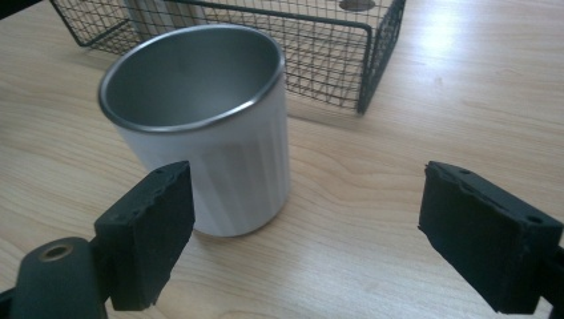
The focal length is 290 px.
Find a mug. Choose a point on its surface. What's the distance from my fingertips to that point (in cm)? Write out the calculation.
Where the fingertips would meet: pixel (304, 176), depth ≈ 11.2 cm
Mug: pixel (213, 153), depth ≈ 12.2 cm
Forward = object depth − fingertip depth = 12.2 − 11.2 = 1.0 cm
Right of the fingertips ≈ -3.8 cm
Down from the fingertips ≈ -0.9 cm
Distance = √(forward² + right² + down²) = √(1.0² + (-3.8)² + (-0.9)²) = 4.0 cm
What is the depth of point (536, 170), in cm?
20.3
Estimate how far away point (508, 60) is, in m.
0.288
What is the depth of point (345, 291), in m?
0.163
